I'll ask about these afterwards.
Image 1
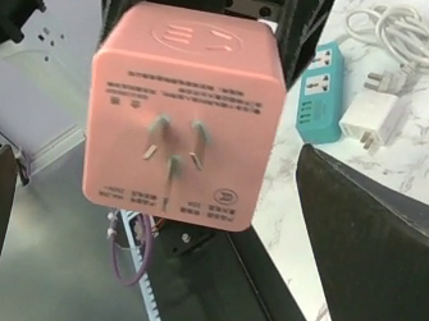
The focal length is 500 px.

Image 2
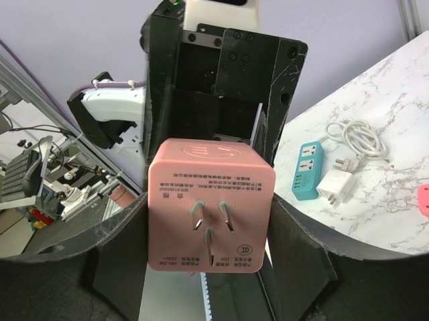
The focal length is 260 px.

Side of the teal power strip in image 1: right.
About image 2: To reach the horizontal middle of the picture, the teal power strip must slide left.
